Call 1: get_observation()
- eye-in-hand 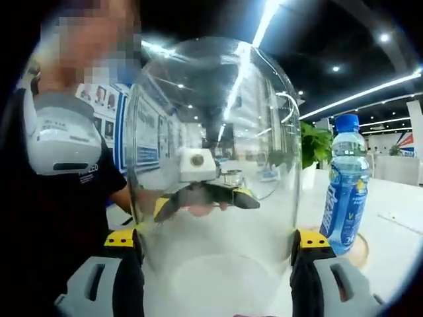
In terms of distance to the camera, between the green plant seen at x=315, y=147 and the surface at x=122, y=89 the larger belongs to the surface at x=122, y=89.
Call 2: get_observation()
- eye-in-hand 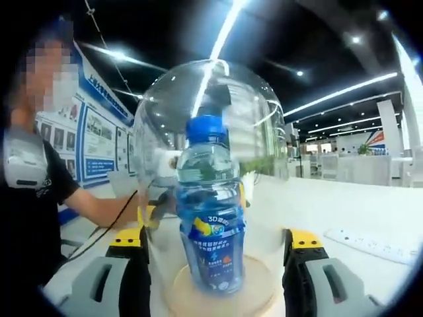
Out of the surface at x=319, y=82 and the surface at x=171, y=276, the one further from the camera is the surface at x=319, y=82.
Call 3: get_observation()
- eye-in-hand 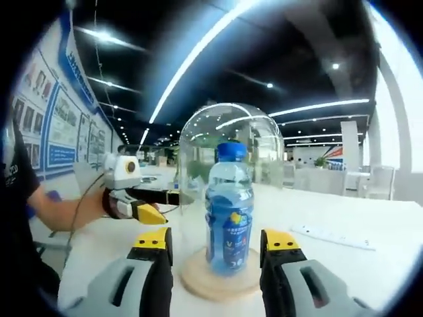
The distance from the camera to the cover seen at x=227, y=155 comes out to 0.18 meters.
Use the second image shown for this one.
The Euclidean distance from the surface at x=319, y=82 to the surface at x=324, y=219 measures 3.56 meters.
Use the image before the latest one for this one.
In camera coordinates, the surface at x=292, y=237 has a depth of 0.08 meters.
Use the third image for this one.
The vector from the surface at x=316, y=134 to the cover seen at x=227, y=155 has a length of 5.89 meters.
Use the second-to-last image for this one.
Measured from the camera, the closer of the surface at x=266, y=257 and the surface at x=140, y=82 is the surface at x=266, y=257.
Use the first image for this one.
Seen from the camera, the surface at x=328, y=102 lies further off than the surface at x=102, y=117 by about 1.69 meters.
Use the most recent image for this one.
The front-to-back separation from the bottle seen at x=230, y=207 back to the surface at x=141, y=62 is 1.82 meters.
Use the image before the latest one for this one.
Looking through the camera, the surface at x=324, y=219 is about 0.29 meters away.
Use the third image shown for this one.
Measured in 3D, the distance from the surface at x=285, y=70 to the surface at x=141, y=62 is 2.94 meters.
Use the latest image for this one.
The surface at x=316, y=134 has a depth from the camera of 4.45 meters.
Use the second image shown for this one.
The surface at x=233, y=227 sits 0.11 meters from the camera.
